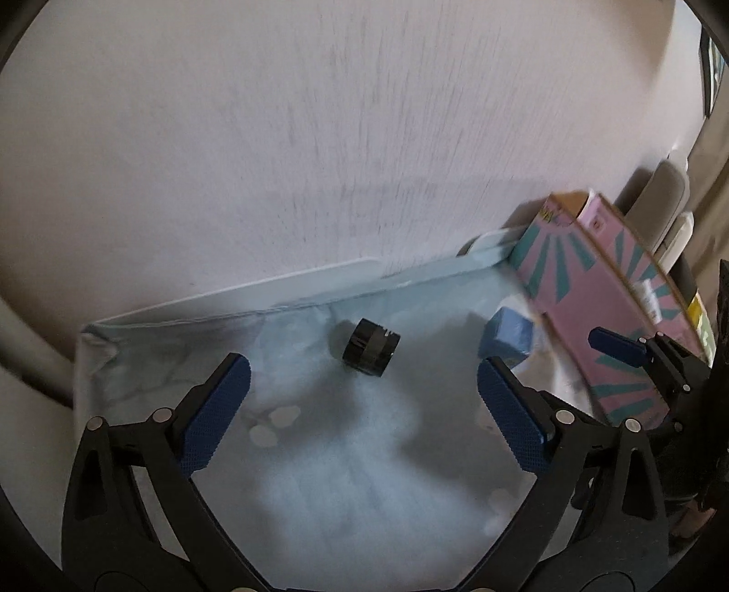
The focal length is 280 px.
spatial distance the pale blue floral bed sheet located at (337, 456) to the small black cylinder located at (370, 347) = 0.08 m
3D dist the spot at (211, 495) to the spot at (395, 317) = 0.21 m
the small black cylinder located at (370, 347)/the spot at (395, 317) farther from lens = The spot at (395, 317)
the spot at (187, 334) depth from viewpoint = 0.20 m
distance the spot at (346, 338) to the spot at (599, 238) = 0.37 m
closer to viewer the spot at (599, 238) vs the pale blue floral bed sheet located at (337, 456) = The pale blue floral bed sheet located at (337, 456)
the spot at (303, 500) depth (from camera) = 0.15 m
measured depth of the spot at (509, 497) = 0.16 m
